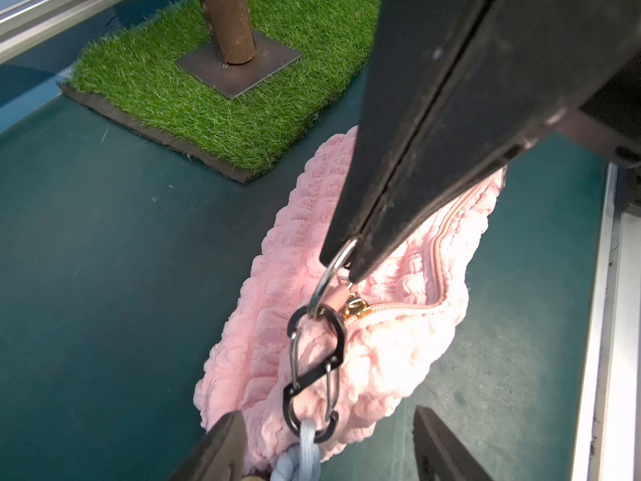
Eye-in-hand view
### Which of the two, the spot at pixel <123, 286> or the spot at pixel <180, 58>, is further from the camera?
spot at pixel <180, 58>

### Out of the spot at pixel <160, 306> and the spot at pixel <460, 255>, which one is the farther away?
spot at pixel <160, 306>

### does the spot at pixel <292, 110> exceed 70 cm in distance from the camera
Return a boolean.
False

